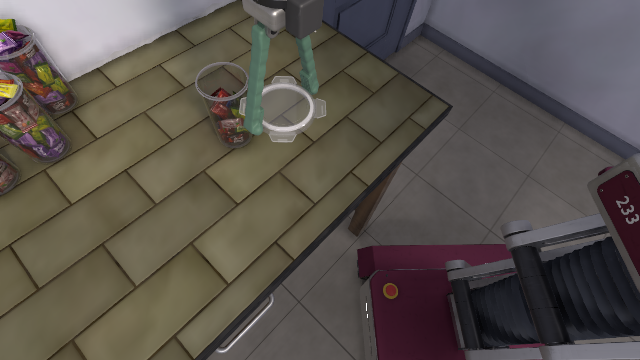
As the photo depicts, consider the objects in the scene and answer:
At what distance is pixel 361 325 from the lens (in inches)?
47.28

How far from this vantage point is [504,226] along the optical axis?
622mm

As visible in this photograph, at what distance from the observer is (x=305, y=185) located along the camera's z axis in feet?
1.998

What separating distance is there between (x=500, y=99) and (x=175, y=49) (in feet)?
5.762

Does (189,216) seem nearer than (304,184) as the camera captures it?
Yes

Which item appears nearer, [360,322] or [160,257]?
[160,257]

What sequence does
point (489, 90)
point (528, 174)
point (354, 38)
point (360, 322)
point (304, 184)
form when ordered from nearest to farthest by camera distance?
point (304, 184)
point (360, 322)
point (354, 38)
point (528, 174)
point (489, 90)

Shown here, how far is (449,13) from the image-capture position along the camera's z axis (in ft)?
6.141

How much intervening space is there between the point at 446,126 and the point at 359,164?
125.0 centimetres

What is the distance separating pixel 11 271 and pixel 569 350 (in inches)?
34.06

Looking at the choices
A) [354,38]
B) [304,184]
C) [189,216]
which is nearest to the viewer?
[189,216]

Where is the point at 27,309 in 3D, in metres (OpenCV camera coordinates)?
(-0.428, 0.190, 0.472)

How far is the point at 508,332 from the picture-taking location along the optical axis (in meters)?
0.745

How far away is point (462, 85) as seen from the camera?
1876 millimetres

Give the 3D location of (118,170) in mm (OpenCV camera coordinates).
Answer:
(-371, -17, 594)

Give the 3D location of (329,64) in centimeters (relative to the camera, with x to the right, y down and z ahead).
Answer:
(2.3, -27.8, 77.6)

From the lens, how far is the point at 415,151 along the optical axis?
161.5 cm

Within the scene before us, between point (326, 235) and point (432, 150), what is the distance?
121.4 centimetres

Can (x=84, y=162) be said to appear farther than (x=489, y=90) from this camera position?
No

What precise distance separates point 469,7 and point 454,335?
1686 mm

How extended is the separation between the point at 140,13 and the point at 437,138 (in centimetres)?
139.5

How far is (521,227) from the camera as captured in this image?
1.971ft

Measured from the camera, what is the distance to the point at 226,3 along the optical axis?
850mm
